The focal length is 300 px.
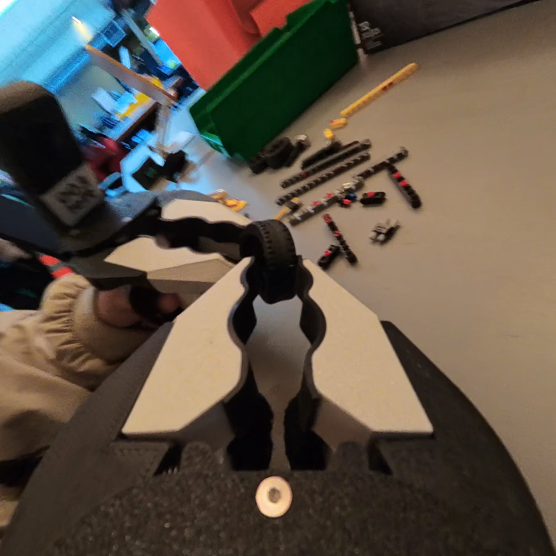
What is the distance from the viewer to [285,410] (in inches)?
7.64

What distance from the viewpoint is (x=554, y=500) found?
0.357 ft

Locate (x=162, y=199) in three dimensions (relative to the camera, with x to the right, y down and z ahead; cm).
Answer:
(-8.6, -5.8, 22.5)

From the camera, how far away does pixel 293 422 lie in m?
0.19

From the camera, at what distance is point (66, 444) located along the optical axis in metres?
0.06

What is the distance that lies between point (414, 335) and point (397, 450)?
13.5 cm

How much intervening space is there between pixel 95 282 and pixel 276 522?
0.567ft

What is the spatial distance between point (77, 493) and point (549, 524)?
0.518 feet

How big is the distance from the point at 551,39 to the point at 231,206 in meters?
0.38

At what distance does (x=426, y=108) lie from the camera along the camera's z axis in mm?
325

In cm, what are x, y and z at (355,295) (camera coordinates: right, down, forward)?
(5.9, 1.4, 22.4)

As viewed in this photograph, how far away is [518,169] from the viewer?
21.3 cm

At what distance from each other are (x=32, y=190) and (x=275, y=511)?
228 millimetres

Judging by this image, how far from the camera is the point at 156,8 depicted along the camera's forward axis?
2.466ft

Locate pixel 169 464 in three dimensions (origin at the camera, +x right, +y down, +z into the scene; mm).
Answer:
(-22, 38, 59)

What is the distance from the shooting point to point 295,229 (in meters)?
0.33

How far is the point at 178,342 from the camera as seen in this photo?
8.6cm

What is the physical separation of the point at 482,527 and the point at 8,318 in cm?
45.1
